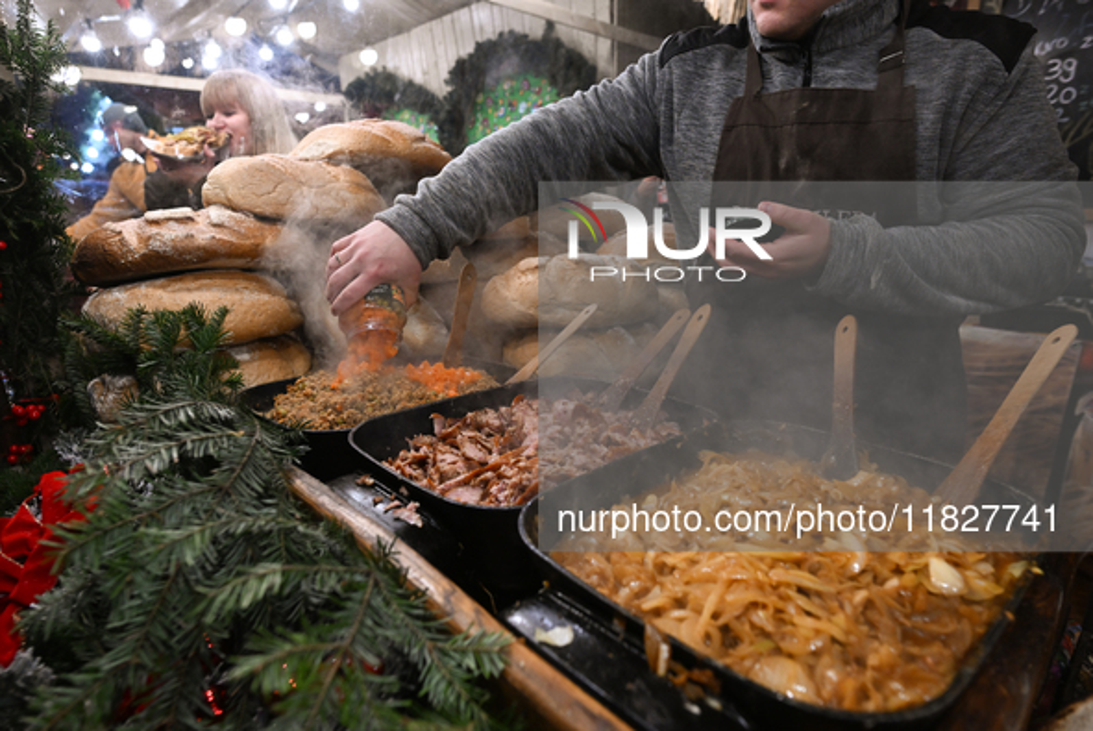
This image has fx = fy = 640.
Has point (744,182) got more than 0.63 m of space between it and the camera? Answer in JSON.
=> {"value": true}
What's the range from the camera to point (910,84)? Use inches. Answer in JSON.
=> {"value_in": 38.0}
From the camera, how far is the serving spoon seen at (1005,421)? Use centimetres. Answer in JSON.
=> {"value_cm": 73.3}
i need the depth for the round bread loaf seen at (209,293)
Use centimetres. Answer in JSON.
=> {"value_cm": 127.2}
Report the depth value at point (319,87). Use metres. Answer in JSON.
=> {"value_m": 1.669}
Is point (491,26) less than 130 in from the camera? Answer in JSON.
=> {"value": true}
